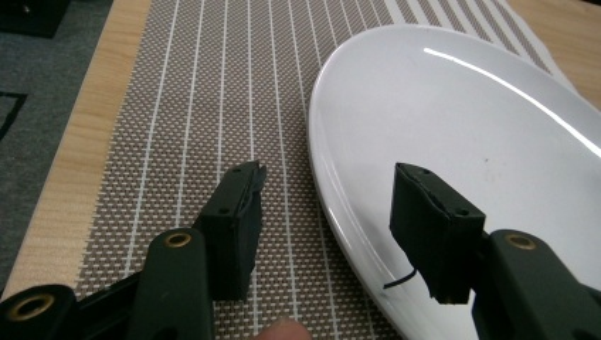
**What's the depth of the surface at 77,119 in this frame?
A: 6.1 cm
B: 3.2 cm
C: 11.5 cm**
C

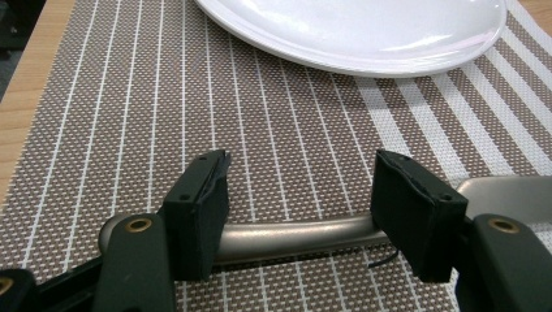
**What's the depth of the surface at 382,295 in this frame?
A: 15.1 cm
B: 9.6 cm**
B

